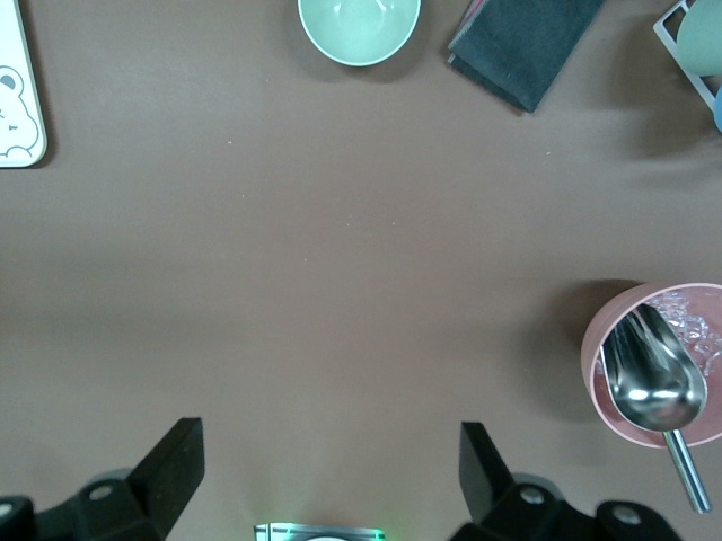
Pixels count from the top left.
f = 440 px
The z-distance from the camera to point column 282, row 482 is 24.7 in.
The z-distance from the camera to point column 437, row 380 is 22.8 in.
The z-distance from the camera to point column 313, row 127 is 19.8 in.
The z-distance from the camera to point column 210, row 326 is 22.4 in.
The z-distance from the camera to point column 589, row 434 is 23.3 in.
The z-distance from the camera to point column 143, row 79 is 19.5 in.
